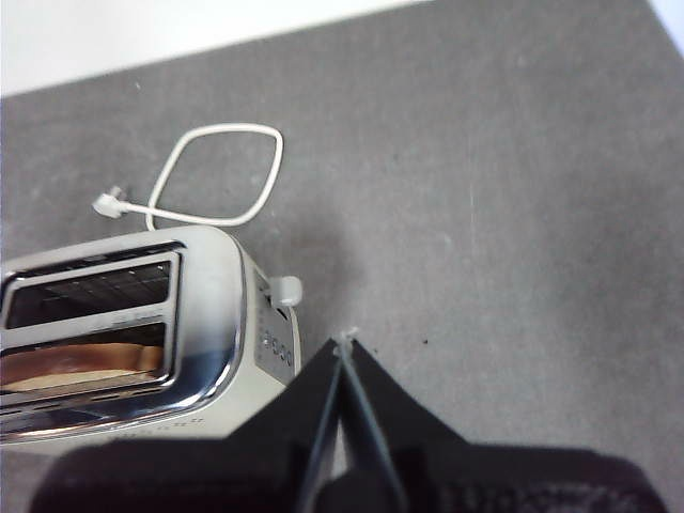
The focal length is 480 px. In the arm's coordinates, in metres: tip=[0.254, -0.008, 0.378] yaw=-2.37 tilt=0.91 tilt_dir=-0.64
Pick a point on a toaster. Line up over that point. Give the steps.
Toaster: pixel (157, 333)
Spot straight below the gripper: (421, 478)
Offset right in the image ≈ -0.184 m
Offset up in the image ≈ 0.085 m
Image right, in the arm's axes = (cos(yaw), sin(yaw)) = (cos(-2.37), sin(-2.37)) = (-0.717, -0.697)
Image up, in the arm's axes = (-sin(yaw), cos(yaw)) = (0.697, -0.717)
Move = offset right · image right + offset up · image up = -0.184 · (-0.717, -0.697) + 0.085 · (0.697, -0.717) = (0.191, 0.067) m
Goal = tip + move = (0.254, -0.008) + (0.191, 0.067) = (0.445, 0.059) m
Distance to move = √(0.191² + 0.067²) = 0.202 m
Lined up already (within 0.02 m)? 0.202 ≥ 0.02, so no
